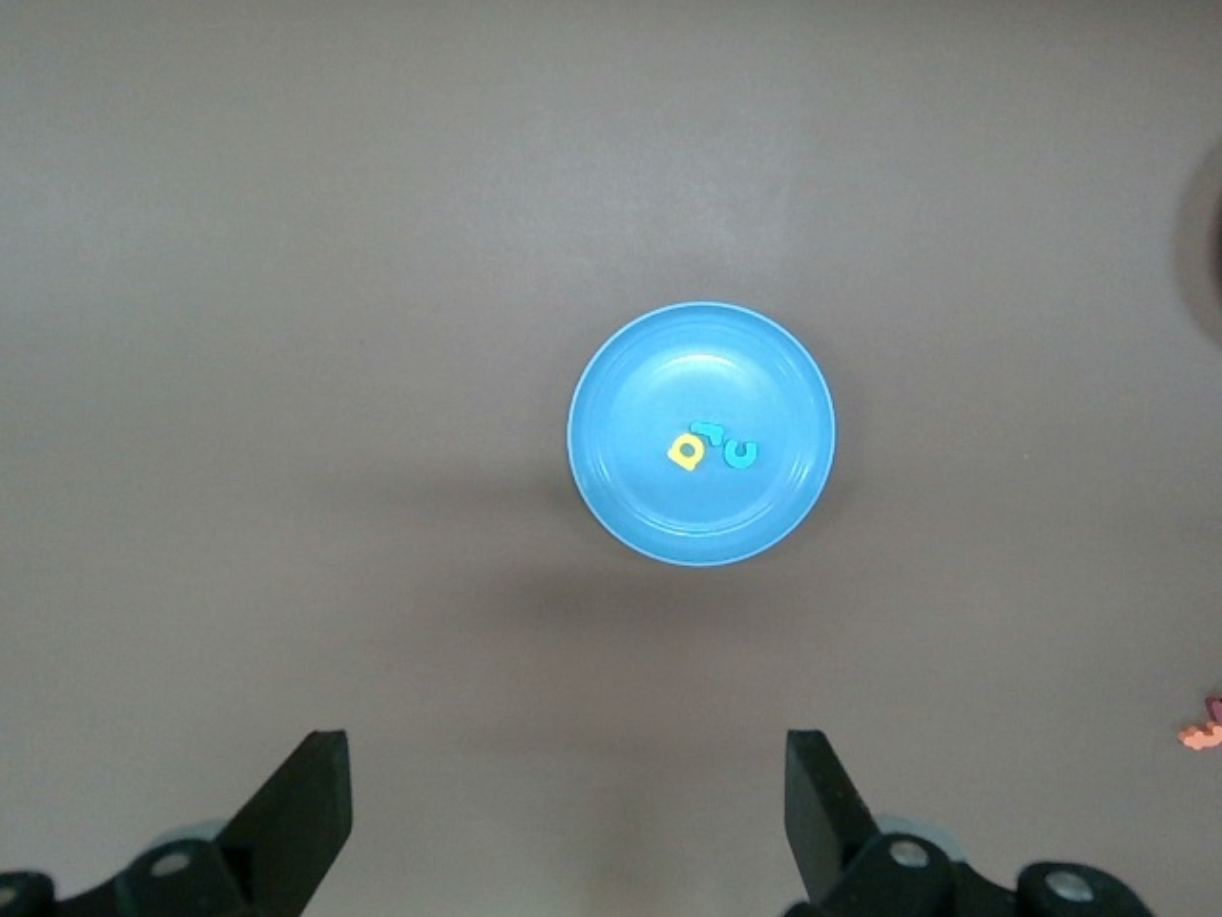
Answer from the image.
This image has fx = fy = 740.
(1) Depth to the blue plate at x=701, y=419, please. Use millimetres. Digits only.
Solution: 564
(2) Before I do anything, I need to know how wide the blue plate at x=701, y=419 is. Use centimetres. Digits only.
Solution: 20
